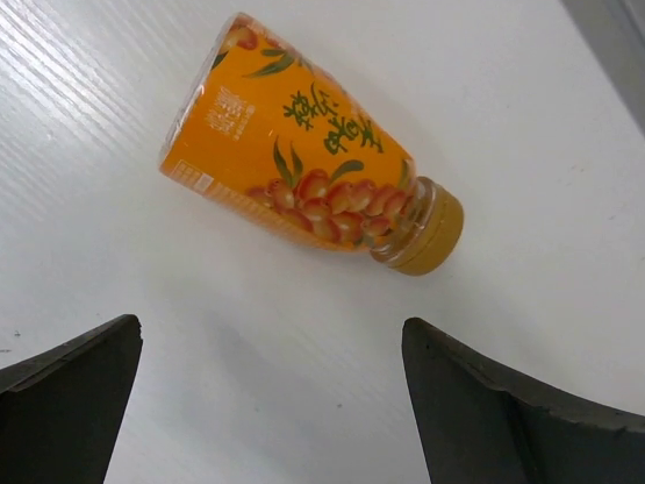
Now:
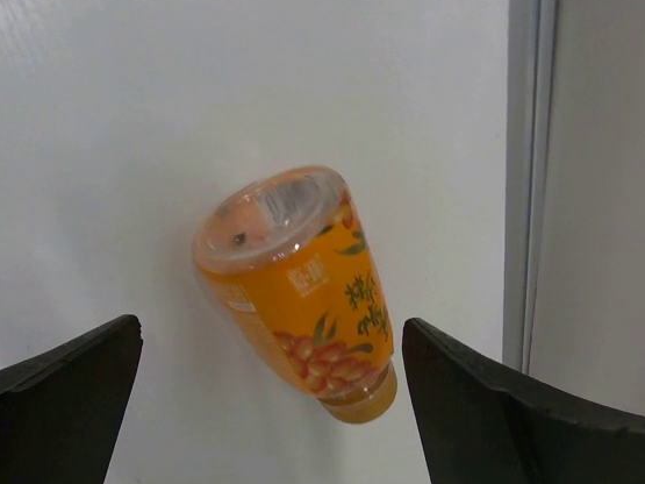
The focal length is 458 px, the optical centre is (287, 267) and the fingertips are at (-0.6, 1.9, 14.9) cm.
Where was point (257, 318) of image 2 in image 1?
[221, 186]
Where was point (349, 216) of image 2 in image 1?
[249, 38]
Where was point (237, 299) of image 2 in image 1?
[193, 177]
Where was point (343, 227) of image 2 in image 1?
[243, 49]
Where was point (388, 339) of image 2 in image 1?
[384, 148]
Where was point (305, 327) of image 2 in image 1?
[266, 171]
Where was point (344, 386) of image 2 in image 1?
[361, 221]
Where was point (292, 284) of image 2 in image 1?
[218, 130]
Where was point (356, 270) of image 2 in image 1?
[289, 88]
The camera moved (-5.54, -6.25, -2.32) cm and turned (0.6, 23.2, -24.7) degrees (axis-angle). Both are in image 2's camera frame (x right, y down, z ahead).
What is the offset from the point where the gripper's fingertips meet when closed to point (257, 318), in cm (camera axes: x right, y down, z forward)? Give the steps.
Same point in image 1: (221, 186)
Lens distortion: small
With the camera's turn undone = (221, 186) rotated by (-0.6, -23.2, 24.7) degrees = (63, 114)
Shift in y = 114 - 318 = -204 px
Pixels from centre = 114 - 267 = -153 px
Depth = (focal length * move down - pixels from centre * move ahead) / shift = (458 * (-6.25) - (-153) * (-2.32)) / (-204) = (-2862.5 - 354.96) / (-204) = -3217.46 / (-204) = 15.8 cm
Right of the camera = (x - centre x) * depth / focal length = (257 - 287) * 15.8 / 458 = -1.0 cm
Down from the camera = (y - centre y) * depth / focal length = (318 - 267) * 15.8 / 458 = 1.8 cm
Offset = (right, down, depth) - fingertips = (-1.0, 1.8, 15.8) - (-0.6, 1.9, 14.9) = (-0.4, -0.1, 0.9) cm
Is that point where the fingertips would close? maybe
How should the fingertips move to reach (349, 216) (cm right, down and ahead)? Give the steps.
Same point in image 1: (249, 38)
Lens distortion: small
With the camera's turn undone = (249, 38) rotated by (-0.6, -23.2, 24.7) degrees = (164, -9)
Shift in y = -9 - 216 = -225 px
Pixels from centre = -9 - 267 = -276 px
Depth = (focal length * move down - pixels from centre * move ahead) / shift = (458 * (-6.25) - (-276) * (-2.32)) / (-225) = (-2862.5 - 640.32) / (-225) = -3502.82 / (-225) = 15.6 cm
Right of the camera = (x - centre x) * depth / focal length = (349 - 287) * 15.6 / 458 = 2.1 cm
Down from the camera = (y - centre y) * depth / focal length = (216 - 267) * 15.6 / 458 = -1.7 cm
Offset = (right, down, depth) - fingertips = (2.1, -1.7, 15.6) - (-0.6, 1.9, 14.9) = (2.7, -3.6, 0.7) cm
Is that point where the fingertips would close? no
